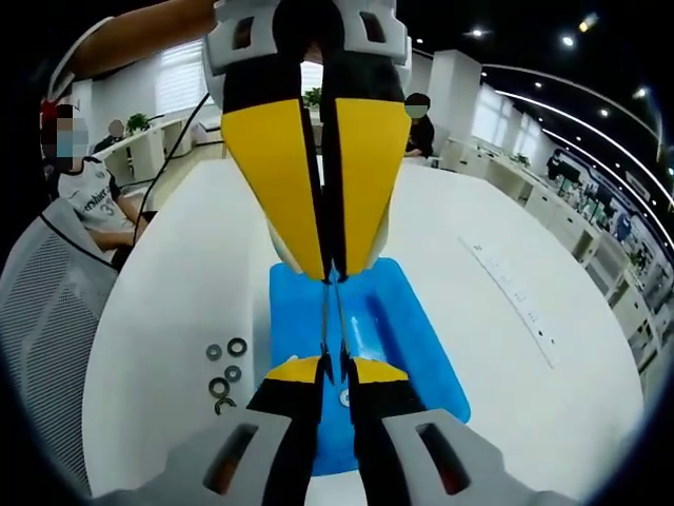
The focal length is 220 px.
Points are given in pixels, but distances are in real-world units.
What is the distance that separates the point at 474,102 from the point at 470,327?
187.91 inches

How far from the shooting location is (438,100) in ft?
9.680

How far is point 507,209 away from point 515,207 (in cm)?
12.7

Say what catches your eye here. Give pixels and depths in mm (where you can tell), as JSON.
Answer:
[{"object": "blue container", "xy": [405, 337], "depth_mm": 185}, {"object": "tweezers", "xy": [342, 322]}, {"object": "worktop", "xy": [170, 317], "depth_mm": 179}]

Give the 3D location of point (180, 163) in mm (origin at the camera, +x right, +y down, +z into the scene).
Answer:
(-2564, -1501, 2690)

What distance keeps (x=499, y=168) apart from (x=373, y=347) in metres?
3.173

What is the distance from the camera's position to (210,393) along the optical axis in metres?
0.136

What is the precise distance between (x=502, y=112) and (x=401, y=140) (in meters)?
5.897

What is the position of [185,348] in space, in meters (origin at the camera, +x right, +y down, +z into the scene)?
(-0.145, 0.086, 0.160)

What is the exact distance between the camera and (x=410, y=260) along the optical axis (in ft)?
1.002

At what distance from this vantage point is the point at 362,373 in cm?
8.6

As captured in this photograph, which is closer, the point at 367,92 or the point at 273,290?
the point at 367,92

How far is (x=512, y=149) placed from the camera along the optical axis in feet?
12.720

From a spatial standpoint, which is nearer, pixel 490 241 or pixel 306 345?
pixel 306 345

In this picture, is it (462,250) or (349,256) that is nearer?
(349,256)

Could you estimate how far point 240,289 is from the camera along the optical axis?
22.8cm

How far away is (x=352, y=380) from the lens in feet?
0.279

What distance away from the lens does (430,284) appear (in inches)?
10.80
